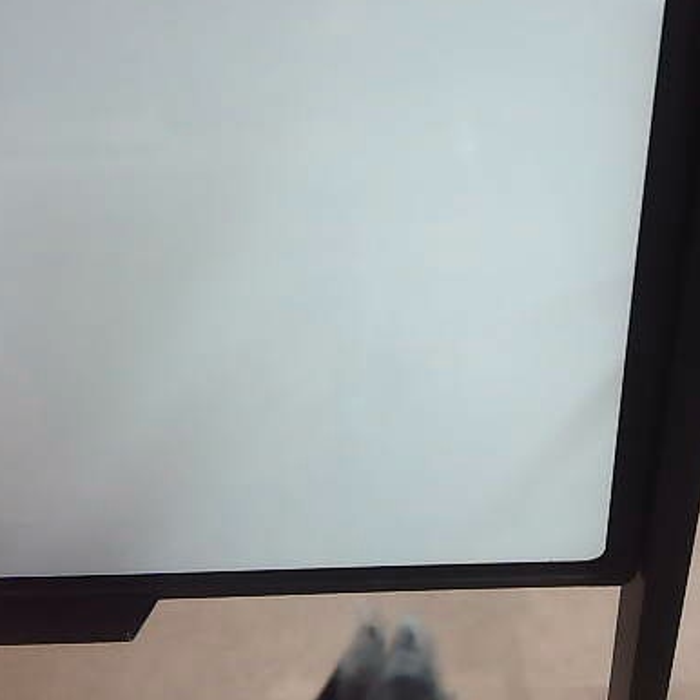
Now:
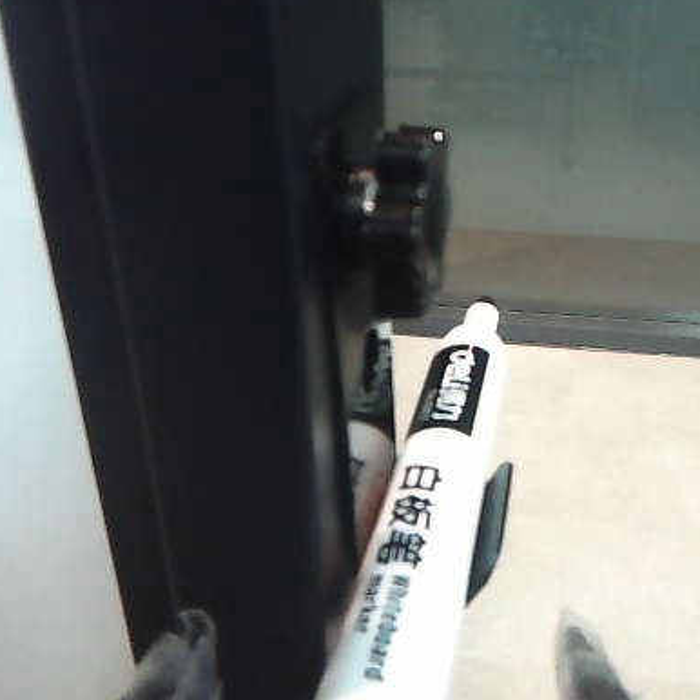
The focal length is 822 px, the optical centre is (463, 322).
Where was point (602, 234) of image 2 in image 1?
hidden
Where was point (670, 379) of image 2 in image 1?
hidden
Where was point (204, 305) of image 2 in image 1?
out of view
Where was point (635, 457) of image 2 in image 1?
hidden
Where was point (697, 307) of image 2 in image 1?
hidden
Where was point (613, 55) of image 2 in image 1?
out of view
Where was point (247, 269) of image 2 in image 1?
out of view
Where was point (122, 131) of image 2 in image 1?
out of view
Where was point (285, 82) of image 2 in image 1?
out of view
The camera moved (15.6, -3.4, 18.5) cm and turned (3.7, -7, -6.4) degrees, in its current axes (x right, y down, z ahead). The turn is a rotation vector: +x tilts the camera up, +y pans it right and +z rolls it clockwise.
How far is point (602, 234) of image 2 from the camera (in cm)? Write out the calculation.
Match in image 1: hidden, so can't triangulate
Depth by eye: about 179.2 cm
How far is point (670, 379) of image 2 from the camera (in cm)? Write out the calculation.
Match in image 1: hidden, so can't triangulate
Depth by eye: about 184.6 cm
